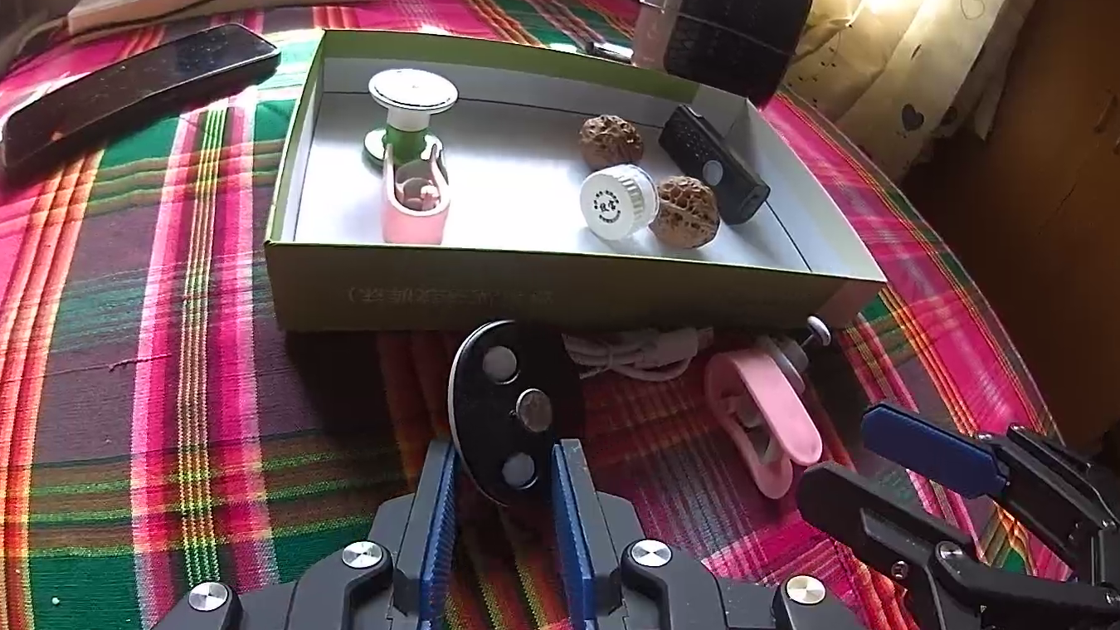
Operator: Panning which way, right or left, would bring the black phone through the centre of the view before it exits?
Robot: left
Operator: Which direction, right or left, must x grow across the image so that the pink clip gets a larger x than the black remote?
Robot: left
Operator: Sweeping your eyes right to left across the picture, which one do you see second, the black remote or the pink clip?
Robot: the pink clip
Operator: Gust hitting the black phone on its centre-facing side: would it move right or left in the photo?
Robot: left
